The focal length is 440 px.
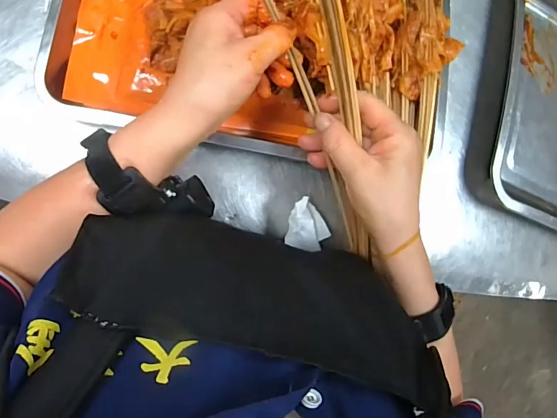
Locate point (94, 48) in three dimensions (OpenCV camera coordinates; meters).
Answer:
(-0.176, -0.155, 0.384)

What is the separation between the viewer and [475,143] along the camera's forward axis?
46.9cm

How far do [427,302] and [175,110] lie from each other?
0.777ft

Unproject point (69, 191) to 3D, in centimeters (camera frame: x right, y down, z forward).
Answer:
(-13.7, -0.9, 27.0)

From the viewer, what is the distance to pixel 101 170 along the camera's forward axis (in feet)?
0.909

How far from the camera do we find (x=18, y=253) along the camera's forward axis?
0.862ft

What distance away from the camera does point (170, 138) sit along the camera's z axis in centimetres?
27.6

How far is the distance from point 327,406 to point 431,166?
337 mm

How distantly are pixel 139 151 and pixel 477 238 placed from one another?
38.1 centimetres

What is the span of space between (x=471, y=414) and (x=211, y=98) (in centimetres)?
33.3

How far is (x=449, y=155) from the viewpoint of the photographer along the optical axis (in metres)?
0.472

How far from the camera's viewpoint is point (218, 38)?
275 millimetres

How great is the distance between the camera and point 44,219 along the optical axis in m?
0.264

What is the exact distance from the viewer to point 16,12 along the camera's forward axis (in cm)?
37.1

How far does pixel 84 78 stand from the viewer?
1.229ft

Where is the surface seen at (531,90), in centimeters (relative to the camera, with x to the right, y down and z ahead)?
(32.4, -12.6, 47.4)

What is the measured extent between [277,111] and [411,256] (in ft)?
0.598
